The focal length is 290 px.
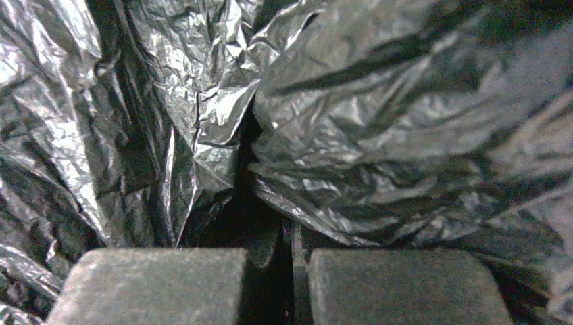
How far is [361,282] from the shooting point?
32 millimetres

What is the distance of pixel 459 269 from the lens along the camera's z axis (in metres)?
0.033

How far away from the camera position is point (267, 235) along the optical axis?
8.8 cm

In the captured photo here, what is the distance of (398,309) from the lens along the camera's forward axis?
0.099 ft

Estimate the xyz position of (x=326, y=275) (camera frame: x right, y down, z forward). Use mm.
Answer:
(4, 12, 33)

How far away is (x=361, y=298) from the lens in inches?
1.22

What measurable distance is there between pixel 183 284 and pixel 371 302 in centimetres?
2.0

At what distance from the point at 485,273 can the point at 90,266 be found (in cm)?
4.5

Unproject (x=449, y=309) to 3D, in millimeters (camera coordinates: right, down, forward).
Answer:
(16, 15, 30)

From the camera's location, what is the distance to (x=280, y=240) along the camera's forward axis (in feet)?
0.282

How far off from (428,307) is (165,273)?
0.029 meters

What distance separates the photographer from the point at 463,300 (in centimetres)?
3.1

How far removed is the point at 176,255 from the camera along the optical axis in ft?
0.112

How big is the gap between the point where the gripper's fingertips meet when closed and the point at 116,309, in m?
0.120

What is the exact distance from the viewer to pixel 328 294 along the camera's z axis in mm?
32

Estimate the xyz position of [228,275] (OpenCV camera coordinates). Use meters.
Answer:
(-0.007, 0.012, 0.033)
